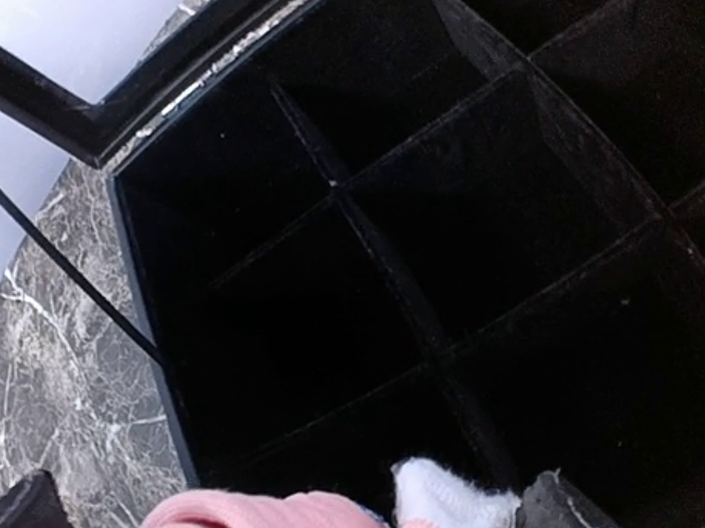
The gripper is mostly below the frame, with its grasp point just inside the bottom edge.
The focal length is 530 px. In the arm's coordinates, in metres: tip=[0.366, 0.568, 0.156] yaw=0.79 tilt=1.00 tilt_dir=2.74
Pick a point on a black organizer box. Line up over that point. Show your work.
Black organizer box: pixel (470, 223)
Where the gripper would land: (367, 504)
Offset right in the picture ≈ 0.010 m
Offset up in the picture ≈ 0.110 m
Picture right, in the arm's axes = (cos(yaw), sin(yaw)) = (cos(0.79), sin(0.79)) = (0.704, 0.710)
Picture up, in the arm's axes = (-sin(yaw), cos(yaw)) = (-0.710, 0.704)
Move = offset right * picture right + offset up * picture up = 0.010 * (0.704, 0.710) + 0.110 * (-0.710, 0.704) = (-0.071, 0.085) m
Goal = tip + move = (0.366, 0.568) + (-0.071, 0.085) = (0.295, 0.653) m
Distance to move = sqrt((-0.071)^2 + 0.085^2) = 0.111 m
Already lined up (within 0.02 m)? 0.111 >= 0.02, so no
